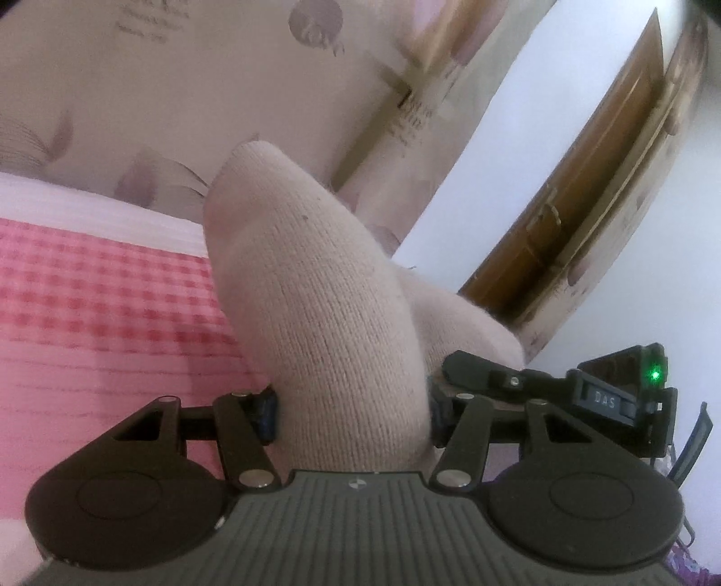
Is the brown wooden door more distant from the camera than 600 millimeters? Yes.
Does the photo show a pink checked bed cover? Yes.
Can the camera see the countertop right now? No.
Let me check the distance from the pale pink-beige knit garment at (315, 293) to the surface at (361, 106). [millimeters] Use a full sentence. The pale pink-beige knit garment at (315, 293) and the surface at (361, 106) are 416 millimeters apart.
